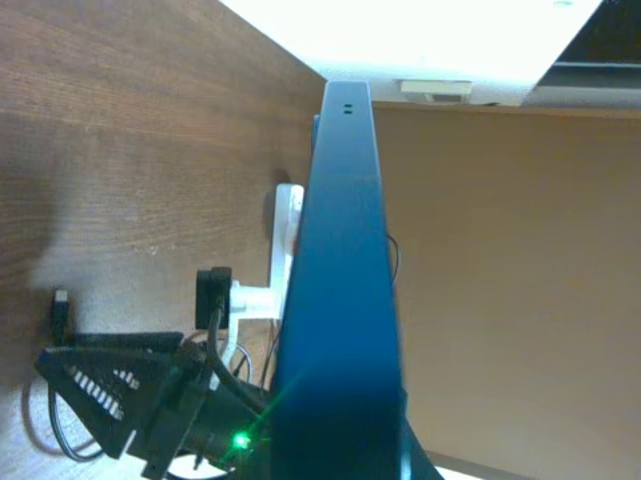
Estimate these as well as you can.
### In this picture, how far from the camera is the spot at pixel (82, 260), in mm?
Approximately 334mm.

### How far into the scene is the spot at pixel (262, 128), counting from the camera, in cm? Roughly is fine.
It's roughly 58cm from the lens.

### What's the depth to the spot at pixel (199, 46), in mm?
438mm or so.

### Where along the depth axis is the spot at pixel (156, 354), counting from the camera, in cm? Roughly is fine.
Looks like 29cm.

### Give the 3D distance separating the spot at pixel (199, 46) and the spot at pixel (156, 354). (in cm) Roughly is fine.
~31cm

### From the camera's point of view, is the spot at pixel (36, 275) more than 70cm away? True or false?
False

